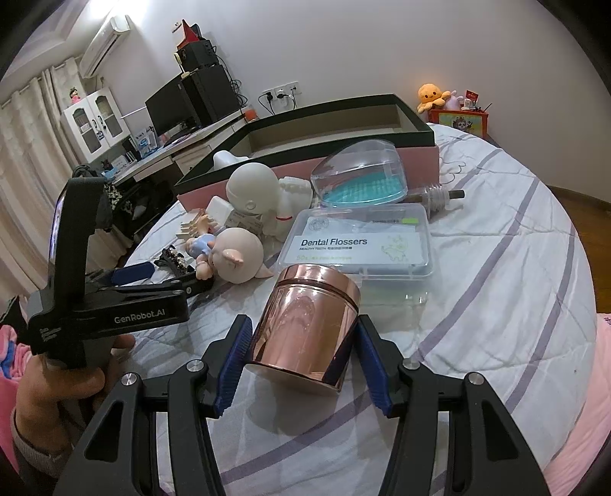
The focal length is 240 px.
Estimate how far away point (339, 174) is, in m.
0.171
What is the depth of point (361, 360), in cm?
9.8
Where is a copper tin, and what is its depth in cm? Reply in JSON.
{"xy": [305, 324], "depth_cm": 9.3}
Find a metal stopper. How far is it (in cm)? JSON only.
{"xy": [438, 194], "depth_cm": 15.3}
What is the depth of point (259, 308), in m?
0.152
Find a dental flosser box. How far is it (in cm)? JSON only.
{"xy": [363, 244], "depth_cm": 12.4}
